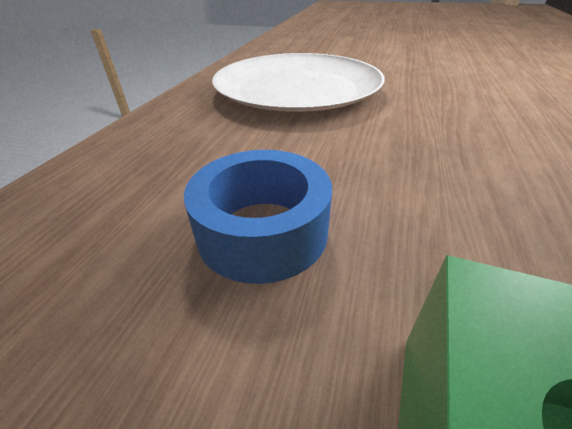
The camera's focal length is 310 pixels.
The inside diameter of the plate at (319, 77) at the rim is 27.1 cm.
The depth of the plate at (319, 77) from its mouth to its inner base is 2.0 cm.
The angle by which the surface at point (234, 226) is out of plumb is 90°.
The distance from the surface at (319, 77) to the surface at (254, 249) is 46.1 cm.
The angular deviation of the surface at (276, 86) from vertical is 90°.
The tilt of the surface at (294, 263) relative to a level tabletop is 90°.
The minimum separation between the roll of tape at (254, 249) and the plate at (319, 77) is 15.4 cm.
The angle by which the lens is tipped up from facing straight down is 50°.
